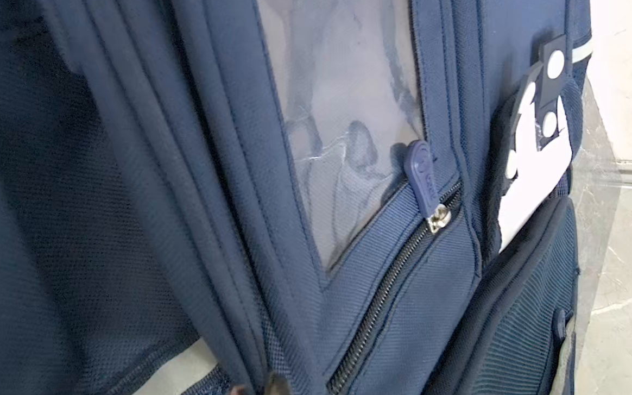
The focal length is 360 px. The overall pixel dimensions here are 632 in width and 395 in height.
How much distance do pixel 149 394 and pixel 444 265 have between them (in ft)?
0.431

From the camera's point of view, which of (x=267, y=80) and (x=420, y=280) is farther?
(x=420, y=280)

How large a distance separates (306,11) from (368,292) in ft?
0.303

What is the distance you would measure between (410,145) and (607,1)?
444 millimetres

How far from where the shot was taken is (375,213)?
0.464 feet

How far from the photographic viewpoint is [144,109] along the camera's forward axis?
0.227 ft

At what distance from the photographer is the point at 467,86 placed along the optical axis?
0.170 meters

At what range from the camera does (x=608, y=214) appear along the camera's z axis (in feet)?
2.200

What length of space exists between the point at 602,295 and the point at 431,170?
72.7 centimetres

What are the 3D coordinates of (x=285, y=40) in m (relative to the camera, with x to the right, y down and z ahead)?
(-0.009, -0.040, 0.100)

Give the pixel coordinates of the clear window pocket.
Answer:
(337, 74)

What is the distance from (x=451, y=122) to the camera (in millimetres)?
167

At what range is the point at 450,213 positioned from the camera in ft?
0.569

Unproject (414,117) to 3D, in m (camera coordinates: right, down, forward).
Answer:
(0.037, -0.029, 0.151)

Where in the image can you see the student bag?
(135,170)

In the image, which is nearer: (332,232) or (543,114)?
(332,232)

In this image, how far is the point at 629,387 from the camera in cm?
65.6

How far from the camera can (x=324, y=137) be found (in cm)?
11.9

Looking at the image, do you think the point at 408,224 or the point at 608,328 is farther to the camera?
the point at 608,328
